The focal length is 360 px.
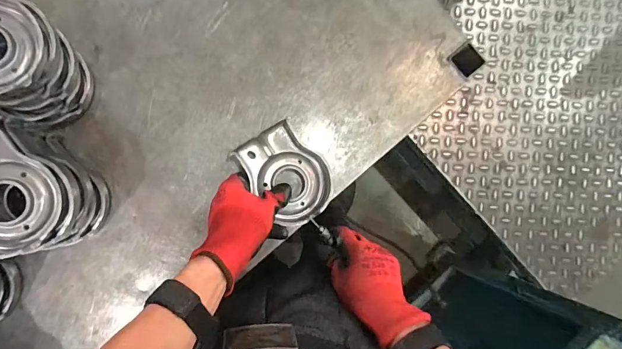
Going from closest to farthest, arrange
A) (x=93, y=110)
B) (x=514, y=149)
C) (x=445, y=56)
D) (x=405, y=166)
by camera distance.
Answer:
1. (x=93, y=110)
2. (x=445, y=56)
3. (x=514, y=149)
4. (x=405, y=166)

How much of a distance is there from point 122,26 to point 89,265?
0.313 meters

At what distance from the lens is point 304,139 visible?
47.7 centimetres

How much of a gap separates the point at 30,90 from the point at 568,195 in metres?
1.157

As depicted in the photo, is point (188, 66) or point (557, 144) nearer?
point (188, 66)

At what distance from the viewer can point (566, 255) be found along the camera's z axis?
38.84 inches

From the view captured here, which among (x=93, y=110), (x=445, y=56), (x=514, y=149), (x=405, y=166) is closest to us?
(x=93, y=110)

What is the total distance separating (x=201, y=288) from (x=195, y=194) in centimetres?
18.4

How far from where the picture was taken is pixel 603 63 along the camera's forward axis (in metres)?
1.000

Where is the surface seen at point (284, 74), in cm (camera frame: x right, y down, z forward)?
(-3.6, -13.1, 47.3)

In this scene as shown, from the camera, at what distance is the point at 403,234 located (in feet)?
4.205

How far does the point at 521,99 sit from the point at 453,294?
1.822 ft

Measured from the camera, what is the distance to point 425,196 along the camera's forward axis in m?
1.189

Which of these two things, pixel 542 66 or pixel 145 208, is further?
pixel 542 66

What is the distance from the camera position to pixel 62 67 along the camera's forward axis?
0.388 meters

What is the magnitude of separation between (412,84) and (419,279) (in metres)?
0.848

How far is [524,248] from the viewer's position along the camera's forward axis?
0.973 meters

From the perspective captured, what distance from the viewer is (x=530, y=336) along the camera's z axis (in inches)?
30.30

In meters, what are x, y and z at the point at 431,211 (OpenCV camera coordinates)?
(0.390, 0.121, 1.216)

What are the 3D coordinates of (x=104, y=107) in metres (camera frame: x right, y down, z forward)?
(-0.269, -0.088, 0.451)

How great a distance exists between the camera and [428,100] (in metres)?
0.493

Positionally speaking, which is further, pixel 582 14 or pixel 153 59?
pixel 582 14

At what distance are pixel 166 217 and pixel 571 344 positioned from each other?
0.726m
